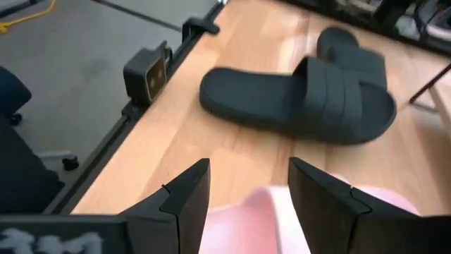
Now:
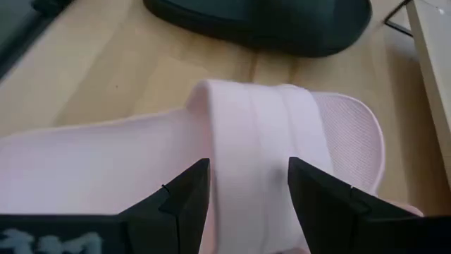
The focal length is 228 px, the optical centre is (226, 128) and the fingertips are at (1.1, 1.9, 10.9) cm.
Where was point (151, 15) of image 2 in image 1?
[206, 112]
